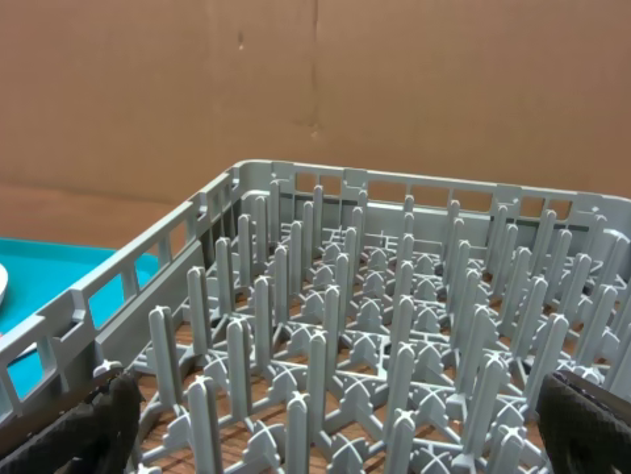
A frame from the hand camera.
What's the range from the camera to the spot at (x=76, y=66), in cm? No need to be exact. 63 cm
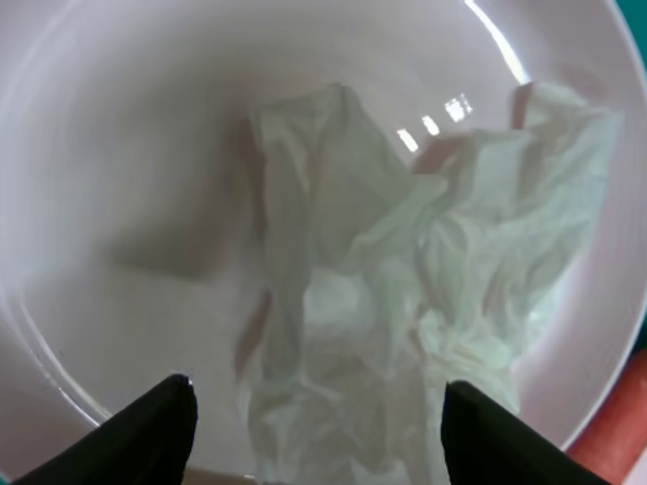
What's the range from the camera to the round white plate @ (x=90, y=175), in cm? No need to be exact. 12 cm
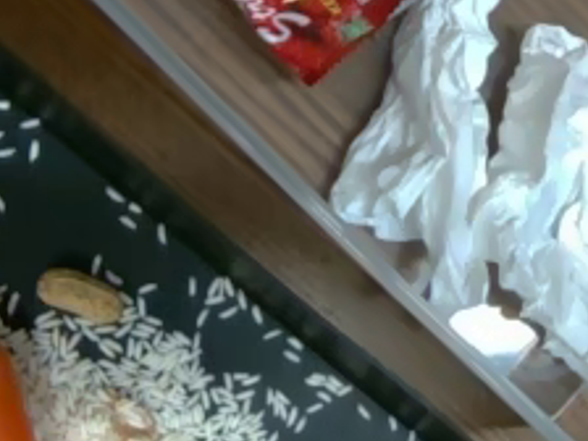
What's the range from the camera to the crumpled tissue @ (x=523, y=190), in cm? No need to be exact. 30 cm
